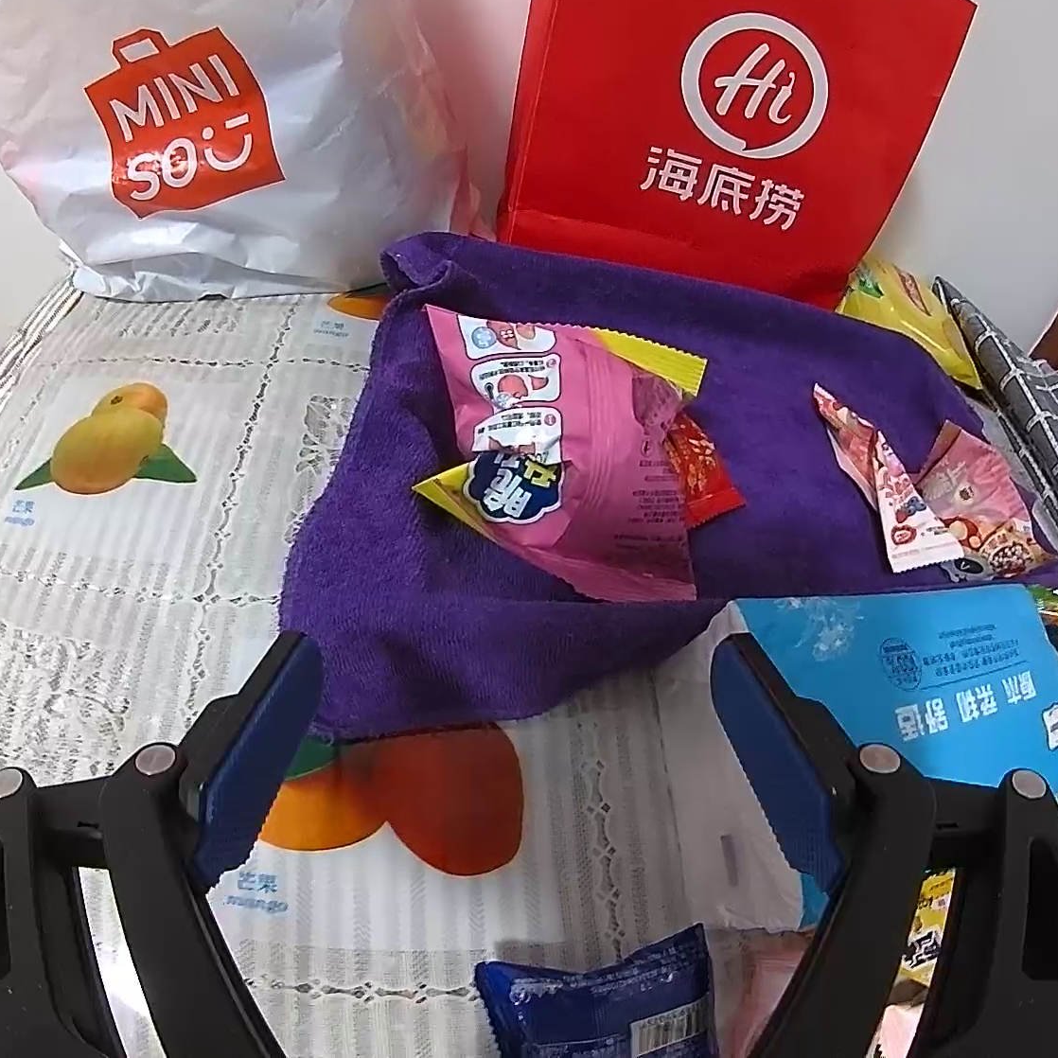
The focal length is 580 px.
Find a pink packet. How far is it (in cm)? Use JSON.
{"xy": [561, 428], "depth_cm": 15.8}
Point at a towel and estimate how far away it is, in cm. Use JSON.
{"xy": [434, 628], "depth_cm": 14.4}
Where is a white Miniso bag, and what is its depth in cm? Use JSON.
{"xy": [214, 90], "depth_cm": 18.4}
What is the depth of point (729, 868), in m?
0.120
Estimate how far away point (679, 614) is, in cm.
15.8
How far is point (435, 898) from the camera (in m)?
0.127
